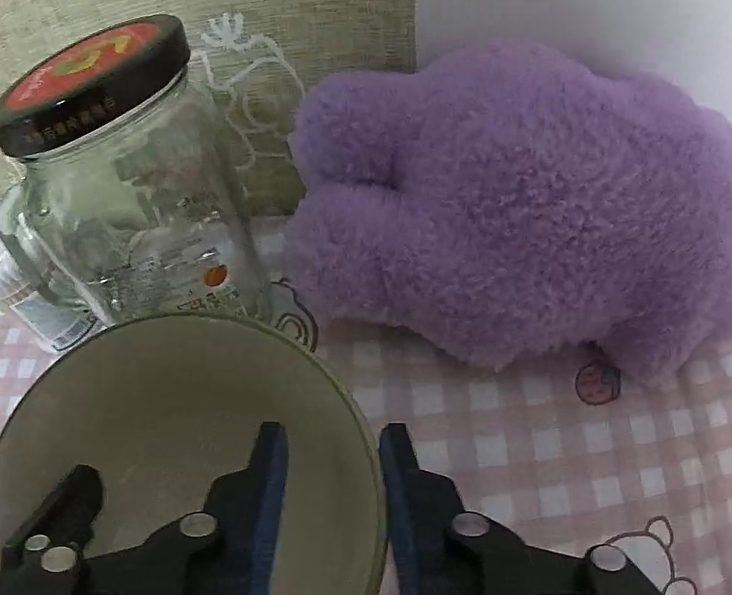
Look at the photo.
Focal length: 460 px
how much farther the spot at (568, 434) is than the purple plush at pixel (520, 199) = 2.4 cm
more distant: the spot at (603, 430) or the spot at (266, 427) = the spot at (603, 430)
distance from camera to the spot at (355, 58) = 19.6 cm
depth reading for the spot at (506, 500) = 16.1 cm
the spot at (613, 296) range from camera = 15.6 cm
